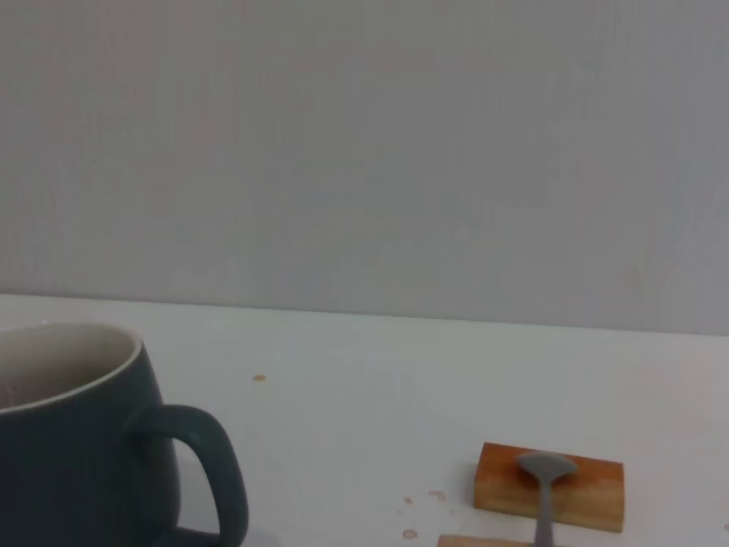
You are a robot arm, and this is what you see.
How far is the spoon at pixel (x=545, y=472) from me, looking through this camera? 287 millimeters, roughly.
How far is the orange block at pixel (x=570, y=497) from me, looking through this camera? 284 millimeters, roughly.
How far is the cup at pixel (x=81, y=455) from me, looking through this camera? 225 millimeters, roughly.
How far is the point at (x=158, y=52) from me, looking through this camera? 479 millimeters, roughly.
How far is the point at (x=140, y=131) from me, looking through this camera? 504 millimeters, roughly.
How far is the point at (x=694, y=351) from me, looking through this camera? 447 millimeters, roughly.
